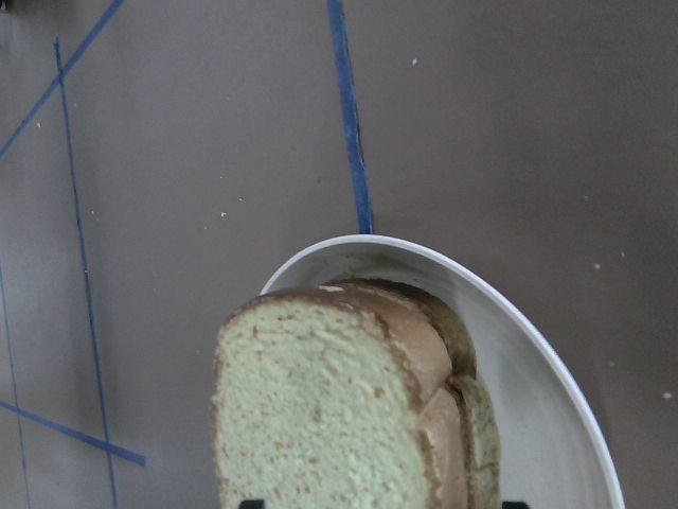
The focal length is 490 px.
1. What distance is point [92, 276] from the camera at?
About 20 in.
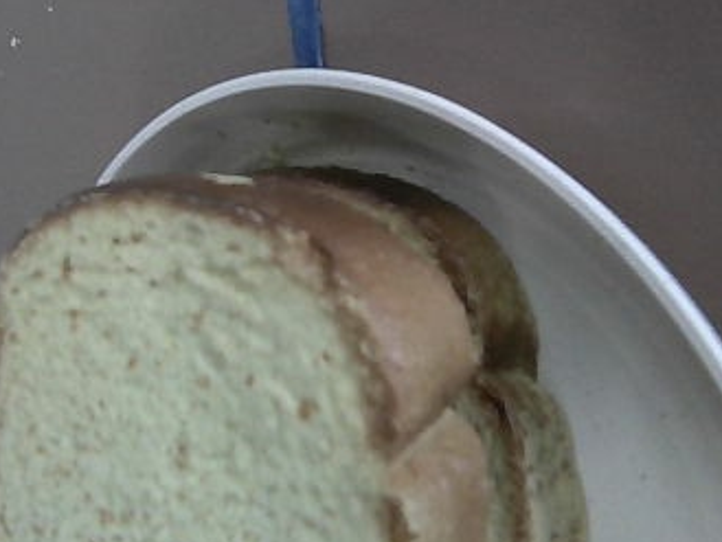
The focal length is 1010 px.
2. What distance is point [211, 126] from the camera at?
About 9 in.
